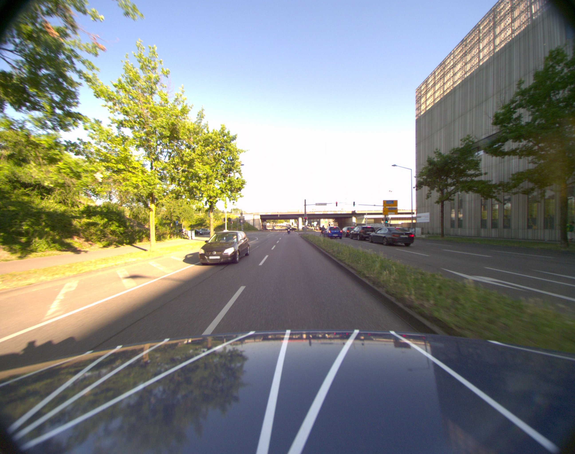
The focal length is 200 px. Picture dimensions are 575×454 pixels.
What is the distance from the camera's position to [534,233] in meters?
19.8

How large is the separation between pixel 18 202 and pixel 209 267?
17.0 metres

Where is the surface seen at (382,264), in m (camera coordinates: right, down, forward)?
(3.29, 1.22, 7.04)

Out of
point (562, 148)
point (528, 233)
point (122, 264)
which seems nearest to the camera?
point (122, 264)

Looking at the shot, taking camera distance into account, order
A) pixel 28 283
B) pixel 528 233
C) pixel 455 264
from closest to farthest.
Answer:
pixel 28 283, pixel 455 264, pixel 528 233

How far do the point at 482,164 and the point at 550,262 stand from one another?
2236 centimetres

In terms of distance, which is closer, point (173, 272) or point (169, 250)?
point (173, 272)

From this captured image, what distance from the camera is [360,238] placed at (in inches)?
830

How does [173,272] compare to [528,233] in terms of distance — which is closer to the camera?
[173,272]

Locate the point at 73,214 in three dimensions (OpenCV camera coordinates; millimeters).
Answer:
(-17850, -1240, 16787)

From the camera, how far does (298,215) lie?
79606mm

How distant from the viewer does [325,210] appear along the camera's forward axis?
246 ft

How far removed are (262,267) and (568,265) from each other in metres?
12.9

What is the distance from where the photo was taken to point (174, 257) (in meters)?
12.7

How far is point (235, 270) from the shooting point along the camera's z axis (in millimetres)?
8115

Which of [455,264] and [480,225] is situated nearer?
[455,264]

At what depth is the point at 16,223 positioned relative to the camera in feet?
40.5

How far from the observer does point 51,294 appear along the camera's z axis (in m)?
5.68

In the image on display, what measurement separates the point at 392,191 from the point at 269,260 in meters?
63.3

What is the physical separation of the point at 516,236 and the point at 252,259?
28086mm

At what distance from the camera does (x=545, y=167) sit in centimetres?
1350

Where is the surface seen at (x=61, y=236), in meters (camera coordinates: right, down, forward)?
(-15.54, 0.50, 13.79)

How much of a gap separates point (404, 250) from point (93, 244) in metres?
22.7
